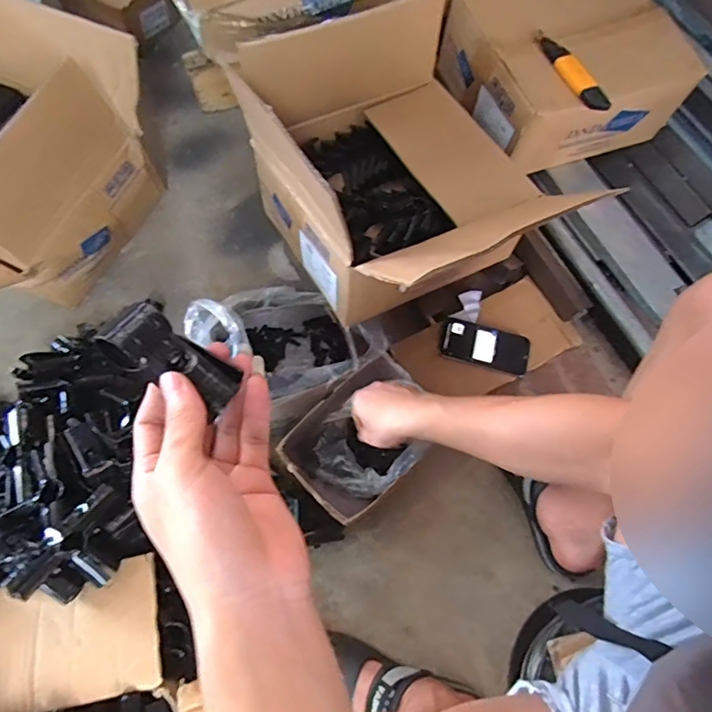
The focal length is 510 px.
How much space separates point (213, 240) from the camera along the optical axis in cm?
91.5

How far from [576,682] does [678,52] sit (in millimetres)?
918

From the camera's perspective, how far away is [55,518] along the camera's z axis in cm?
57.6

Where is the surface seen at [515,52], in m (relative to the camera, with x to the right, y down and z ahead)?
(0.248, -0.472, 0.790)

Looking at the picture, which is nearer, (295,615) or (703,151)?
(295,615)

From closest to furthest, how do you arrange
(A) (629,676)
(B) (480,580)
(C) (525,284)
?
(A) (629,676) → (B) (480,580) → (C) (525,284)

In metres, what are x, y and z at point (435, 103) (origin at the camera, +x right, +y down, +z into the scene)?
(0.128, -0.408, 0.820)

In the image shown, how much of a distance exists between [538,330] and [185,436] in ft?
2.412

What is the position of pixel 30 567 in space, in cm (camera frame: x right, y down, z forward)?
(-33.7, 21.9, 52.7)

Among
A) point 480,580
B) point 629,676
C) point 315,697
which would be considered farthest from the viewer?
point 480,580

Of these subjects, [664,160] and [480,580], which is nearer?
[480,580]

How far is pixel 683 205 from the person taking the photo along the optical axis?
0.895 meters

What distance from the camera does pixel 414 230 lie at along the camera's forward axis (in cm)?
68.6

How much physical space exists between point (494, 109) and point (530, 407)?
565mm

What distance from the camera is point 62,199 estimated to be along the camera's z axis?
2.452 ft

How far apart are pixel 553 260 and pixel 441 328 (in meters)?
0.228

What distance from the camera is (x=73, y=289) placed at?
0.825 m

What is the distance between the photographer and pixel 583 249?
0.840 meters

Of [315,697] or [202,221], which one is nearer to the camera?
[315,697]

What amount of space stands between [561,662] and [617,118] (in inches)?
30.86

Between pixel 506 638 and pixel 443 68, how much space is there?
930 mm

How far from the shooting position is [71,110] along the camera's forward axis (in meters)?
0.725

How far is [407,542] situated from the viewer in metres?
0.722
